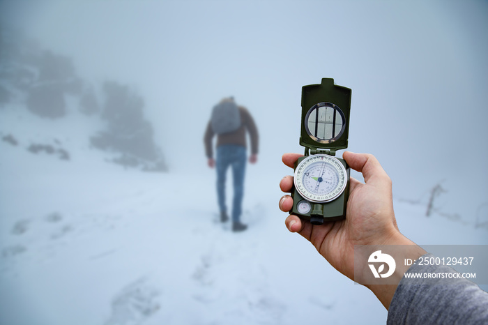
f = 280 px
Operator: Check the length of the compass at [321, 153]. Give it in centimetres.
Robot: 14.7cm
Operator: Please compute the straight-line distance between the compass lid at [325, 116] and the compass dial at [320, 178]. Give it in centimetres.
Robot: 6.8cm
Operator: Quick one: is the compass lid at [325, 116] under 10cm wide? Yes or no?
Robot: yes
